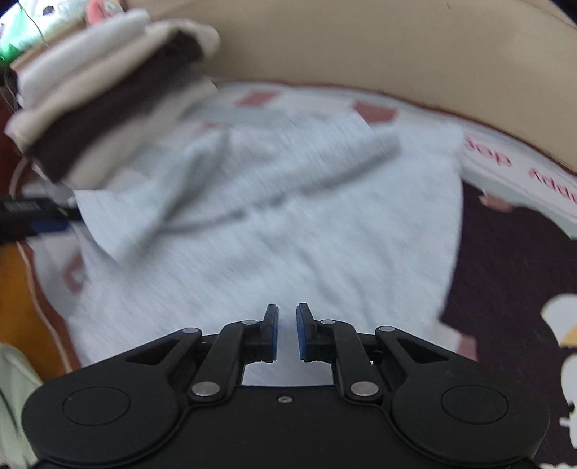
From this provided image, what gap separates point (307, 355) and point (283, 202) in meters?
0.155

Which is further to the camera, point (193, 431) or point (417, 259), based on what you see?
point (417, 259)

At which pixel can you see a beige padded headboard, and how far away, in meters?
(360, 47), 0.319 meters

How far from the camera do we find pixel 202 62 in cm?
39.1

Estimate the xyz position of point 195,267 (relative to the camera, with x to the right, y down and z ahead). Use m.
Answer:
(-0.073, 0.014, 0.214)

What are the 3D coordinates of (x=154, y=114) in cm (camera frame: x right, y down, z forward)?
(-21.7, -23.0, 37.2)

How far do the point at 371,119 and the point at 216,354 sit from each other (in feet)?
1.140

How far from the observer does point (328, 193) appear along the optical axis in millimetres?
223

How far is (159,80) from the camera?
327mm

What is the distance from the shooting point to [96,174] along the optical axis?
1.044ft

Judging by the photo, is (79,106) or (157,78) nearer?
(79,106)

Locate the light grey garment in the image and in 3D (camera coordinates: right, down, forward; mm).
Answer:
(288,224), at (4, -21, 214)

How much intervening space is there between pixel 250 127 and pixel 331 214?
0.724 ft

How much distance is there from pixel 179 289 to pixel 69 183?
0.274 metres

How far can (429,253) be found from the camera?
6.97 inches

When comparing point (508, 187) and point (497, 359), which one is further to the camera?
point (508, 187)

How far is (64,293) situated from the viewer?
242 mm

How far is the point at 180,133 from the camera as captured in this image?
39.3cm

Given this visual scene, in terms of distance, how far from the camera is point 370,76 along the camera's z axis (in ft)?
1.159
